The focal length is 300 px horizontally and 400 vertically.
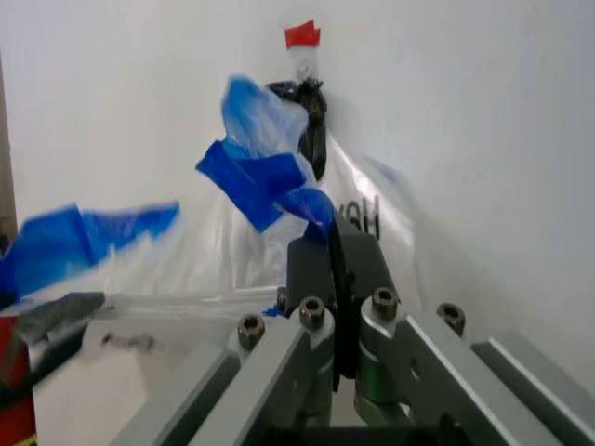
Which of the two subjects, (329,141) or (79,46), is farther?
(79,46)

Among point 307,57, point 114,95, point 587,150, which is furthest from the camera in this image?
point 114,95

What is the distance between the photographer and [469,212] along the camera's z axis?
16.69 inches

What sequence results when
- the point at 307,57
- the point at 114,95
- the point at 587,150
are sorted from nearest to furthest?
the point at 587,150, the point at 307,57, the point at 114,95

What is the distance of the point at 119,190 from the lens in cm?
64.0

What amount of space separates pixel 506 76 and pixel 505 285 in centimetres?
21.3

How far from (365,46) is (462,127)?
0.168 metres

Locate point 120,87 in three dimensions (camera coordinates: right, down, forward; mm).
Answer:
(-362, -213, 627)

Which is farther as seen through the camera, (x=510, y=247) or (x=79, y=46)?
(x=79, y=46)

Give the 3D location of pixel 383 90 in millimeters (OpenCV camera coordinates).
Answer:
(136, -152, 457)

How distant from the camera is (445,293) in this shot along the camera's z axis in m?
0.436

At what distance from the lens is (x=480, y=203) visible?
16.48 inches

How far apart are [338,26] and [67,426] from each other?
35.43 inches

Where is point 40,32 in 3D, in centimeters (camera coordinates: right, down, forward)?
(-58.5, -33.2, 69.3)

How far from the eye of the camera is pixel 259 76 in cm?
52.3

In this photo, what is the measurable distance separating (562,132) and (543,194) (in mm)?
63

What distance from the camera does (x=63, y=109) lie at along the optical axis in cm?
68.5

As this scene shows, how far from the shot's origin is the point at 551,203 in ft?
1.284

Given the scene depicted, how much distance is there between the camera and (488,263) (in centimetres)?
41.8

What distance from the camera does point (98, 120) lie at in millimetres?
652

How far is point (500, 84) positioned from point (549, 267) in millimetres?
194

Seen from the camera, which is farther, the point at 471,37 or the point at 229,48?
the point at 229,48

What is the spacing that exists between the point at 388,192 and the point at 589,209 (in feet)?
0.824
